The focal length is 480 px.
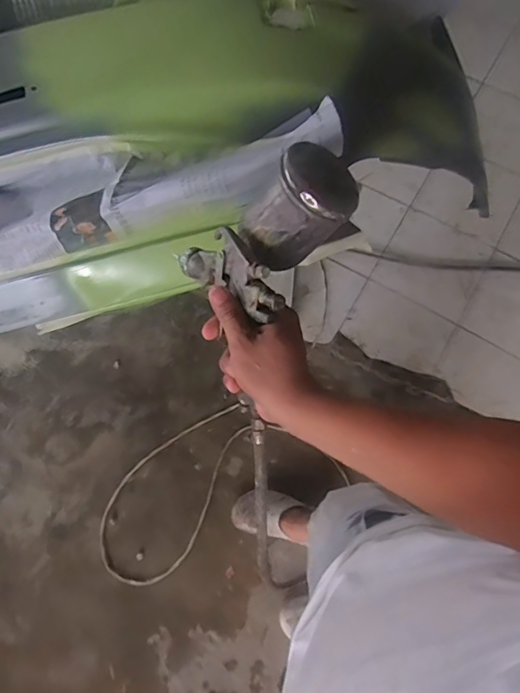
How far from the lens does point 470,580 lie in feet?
1.16

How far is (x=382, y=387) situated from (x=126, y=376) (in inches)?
30.57

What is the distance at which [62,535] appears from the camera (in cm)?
132.6

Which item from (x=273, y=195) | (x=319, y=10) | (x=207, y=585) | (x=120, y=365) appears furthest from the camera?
(x=120, y=365)

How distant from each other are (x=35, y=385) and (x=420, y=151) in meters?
1.24

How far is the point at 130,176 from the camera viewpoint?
1.972ft

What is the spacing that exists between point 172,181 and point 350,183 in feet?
0.73

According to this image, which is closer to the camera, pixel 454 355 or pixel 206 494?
pixel 206 494

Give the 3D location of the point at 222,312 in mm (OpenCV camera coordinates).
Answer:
(-33, -30, 425)

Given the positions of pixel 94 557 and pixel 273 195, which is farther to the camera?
pixel 94 557

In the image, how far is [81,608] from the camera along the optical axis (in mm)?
1260

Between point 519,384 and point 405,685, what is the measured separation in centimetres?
138.1

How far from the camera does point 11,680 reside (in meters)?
1.24

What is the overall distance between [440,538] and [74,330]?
128.0cm

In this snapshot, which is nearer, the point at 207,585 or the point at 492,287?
the point at 207,585

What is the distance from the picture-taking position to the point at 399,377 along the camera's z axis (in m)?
1.46

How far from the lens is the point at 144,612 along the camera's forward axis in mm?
1269

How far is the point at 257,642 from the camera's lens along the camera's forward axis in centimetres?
124.6

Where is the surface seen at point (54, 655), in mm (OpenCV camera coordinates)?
(-525, 791, 1239)

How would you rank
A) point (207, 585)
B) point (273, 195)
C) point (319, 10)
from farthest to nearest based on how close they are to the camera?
point (207, 585) > point (319, 10) > point (273, 195)

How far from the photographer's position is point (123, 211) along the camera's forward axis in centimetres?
56.8

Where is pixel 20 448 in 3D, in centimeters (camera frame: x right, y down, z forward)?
(-69.4, 29.7, 140.4)

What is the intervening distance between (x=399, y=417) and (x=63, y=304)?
475 mm
